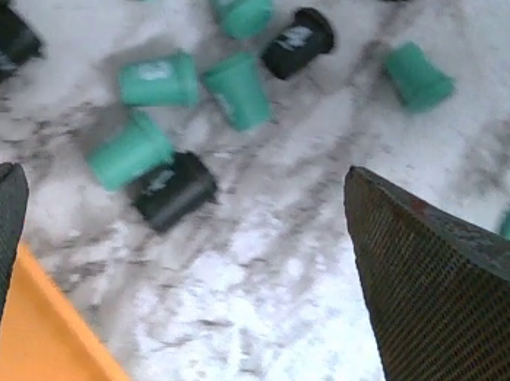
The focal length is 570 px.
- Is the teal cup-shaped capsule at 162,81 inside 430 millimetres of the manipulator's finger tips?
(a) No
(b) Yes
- (b) Yes
